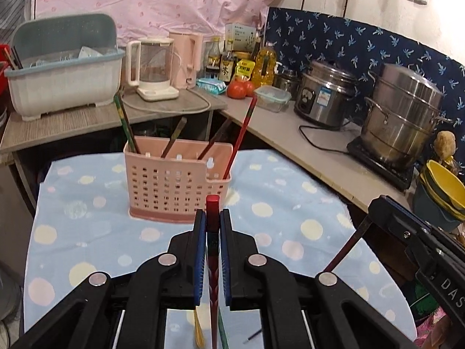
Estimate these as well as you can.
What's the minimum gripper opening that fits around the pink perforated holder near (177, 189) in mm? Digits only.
179
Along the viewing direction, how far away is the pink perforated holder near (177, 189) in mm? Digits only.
387
